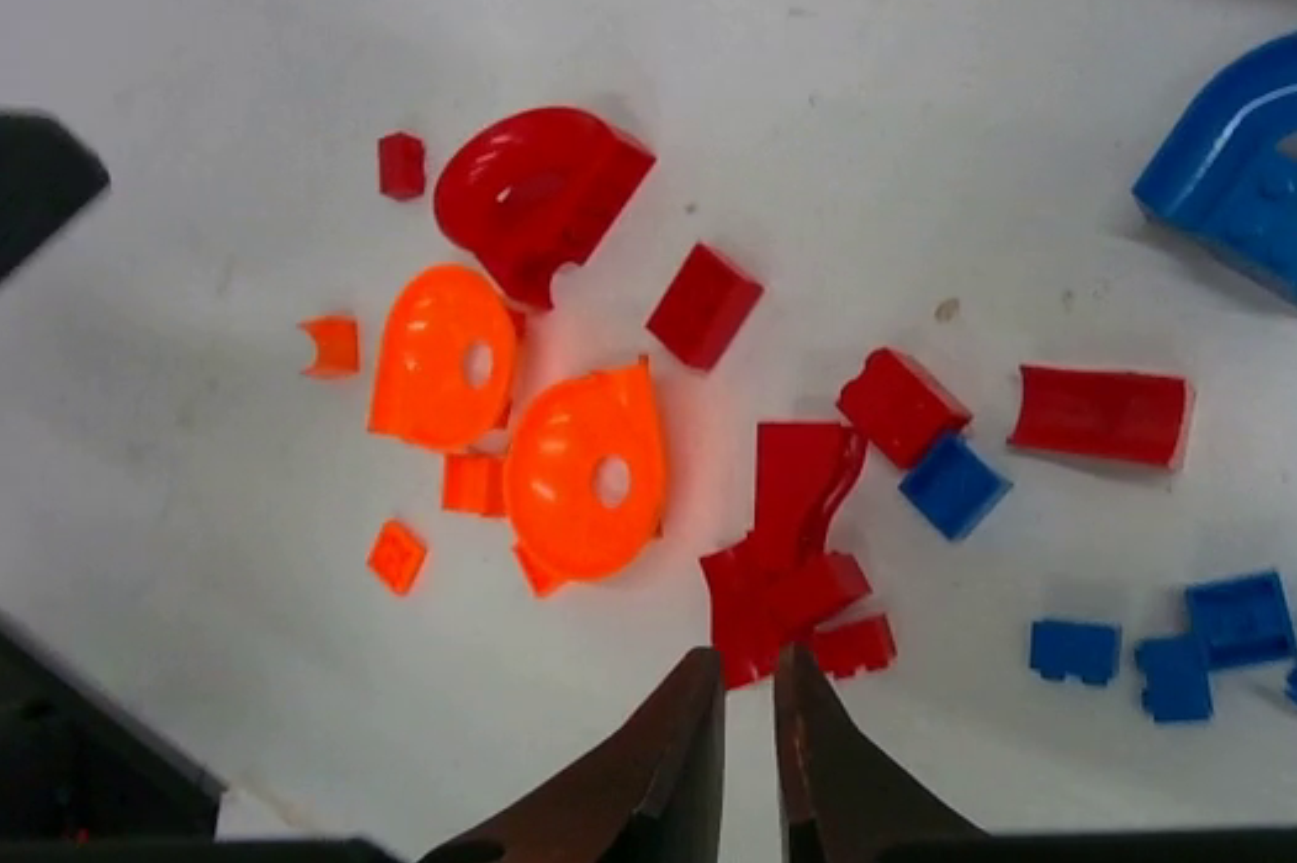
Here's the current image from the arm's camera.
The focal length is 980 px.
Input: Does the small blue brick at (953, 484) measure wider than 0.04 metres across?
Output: No
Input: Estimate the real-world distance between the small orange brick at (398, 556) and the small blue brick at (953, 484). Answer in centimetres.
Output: 16.8
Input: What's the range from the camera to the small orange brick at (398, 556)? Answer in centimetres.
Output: 27.8
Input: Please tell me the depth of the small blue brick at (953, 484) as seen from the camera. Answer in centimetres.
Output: 19.3
